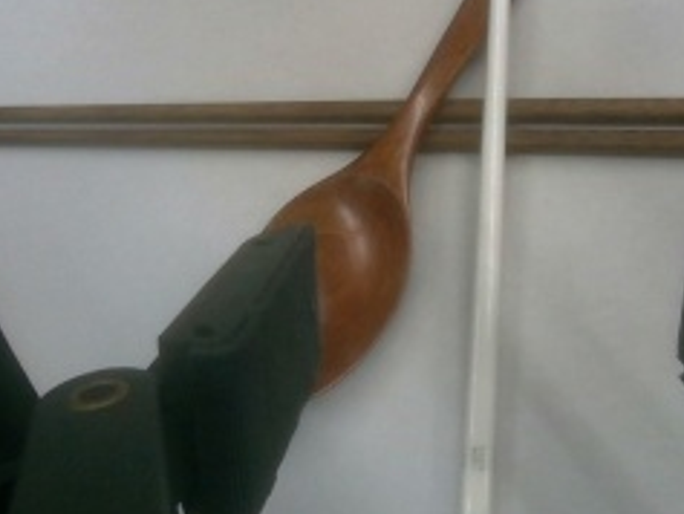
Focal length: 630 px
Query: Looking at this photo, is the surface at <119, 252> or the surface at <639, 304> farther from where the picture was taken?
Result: the surface at <119, 252>
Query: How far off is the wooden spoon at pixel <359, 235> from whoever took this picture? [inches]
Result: roughly 6.2 inches
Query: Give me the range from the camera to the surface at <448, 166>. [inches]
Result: roughly 7.0 inches
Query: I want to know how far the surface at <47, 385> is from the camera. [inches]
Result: roughly 7.2 inches
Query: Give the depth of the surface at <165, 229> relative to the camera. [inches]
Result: roughly 7.4 inches
